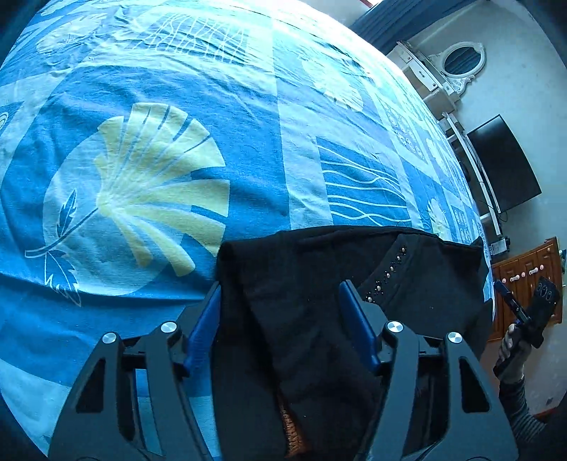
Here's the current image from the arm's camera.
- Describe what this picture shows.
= A two-fingered gripper is over a dark garment lying on blue patterned fabric in a bedroom, with a dark screen, furniture and a gloved hand holding another device at the right.
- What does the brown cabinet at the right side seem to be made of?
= Wood
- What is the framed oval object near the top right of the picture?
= It looks like a mirror in a white frame.
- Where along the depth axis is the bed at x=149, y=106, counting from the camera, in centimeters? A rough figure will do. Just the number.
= 12
